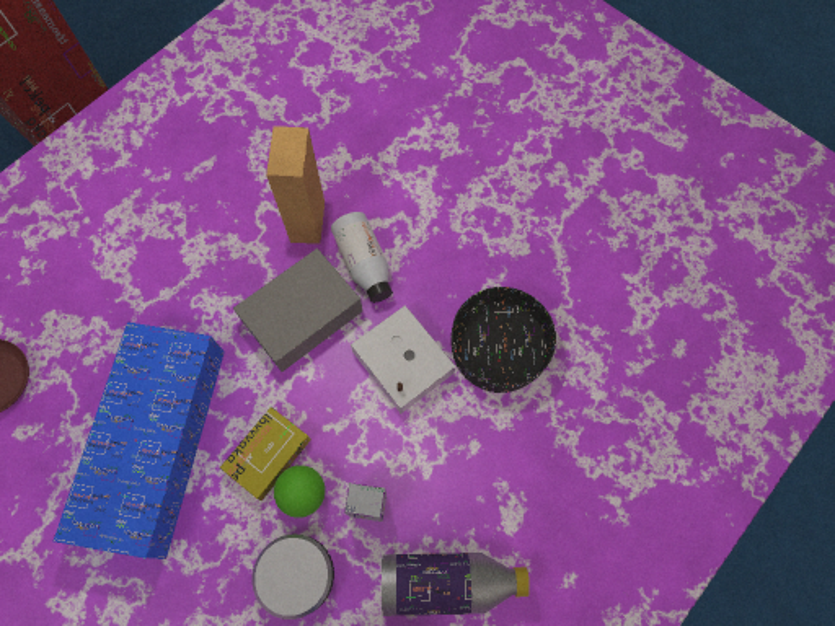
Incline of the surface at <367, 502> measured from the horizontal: 0 deg
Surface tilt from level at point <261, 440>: 0 deg
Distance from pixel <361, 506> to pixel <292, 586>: 11 cm
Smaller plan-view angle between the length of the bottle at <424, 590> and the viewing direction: 86 deg
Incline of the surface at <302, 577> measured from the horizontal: 0 deg
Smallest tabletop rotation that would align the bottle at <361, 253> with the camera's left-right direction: 66 deg
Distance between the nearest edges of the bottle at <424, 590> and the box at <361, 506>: 4 cm
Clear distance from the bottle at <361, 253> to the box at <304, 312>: 1 cm
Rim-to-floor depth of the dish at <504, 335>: 4 cm
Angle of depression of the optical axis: 70 deg
